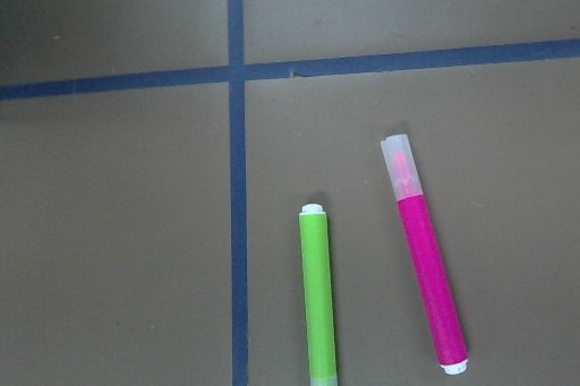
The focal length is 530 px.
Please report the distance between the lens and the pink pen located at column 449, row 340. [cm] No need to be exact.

28 cm

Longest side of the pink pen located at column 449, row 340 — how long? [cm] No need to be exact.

13 cm

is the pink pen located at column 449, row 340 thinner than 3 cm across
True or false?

true

